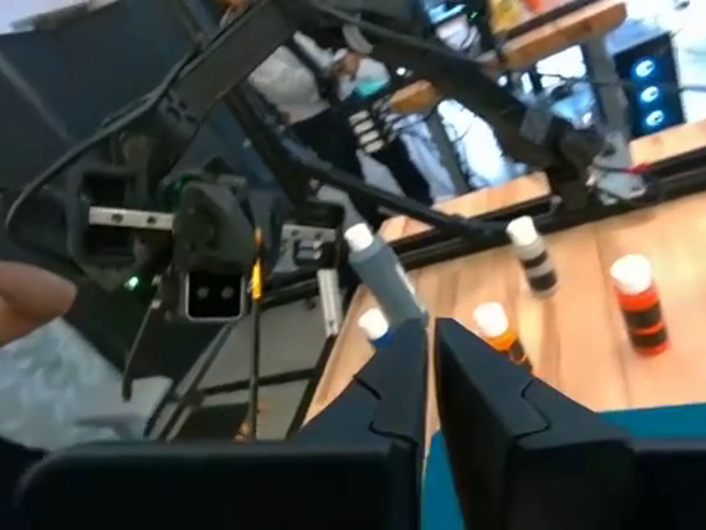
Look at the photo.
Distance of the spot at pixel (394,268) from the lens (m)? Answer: 0.59 m
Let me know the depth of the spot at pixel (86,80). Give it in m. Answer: 2.36 m
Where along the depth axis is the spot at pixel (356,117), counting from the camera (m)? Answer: 1.85 m
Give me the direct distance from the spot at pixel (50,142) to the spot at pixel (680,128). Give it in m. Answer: 2.44 m
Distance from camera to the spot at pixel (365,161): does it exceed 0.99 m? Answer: yep
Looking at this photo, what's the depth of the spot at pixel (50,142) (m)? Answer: 2.24 m
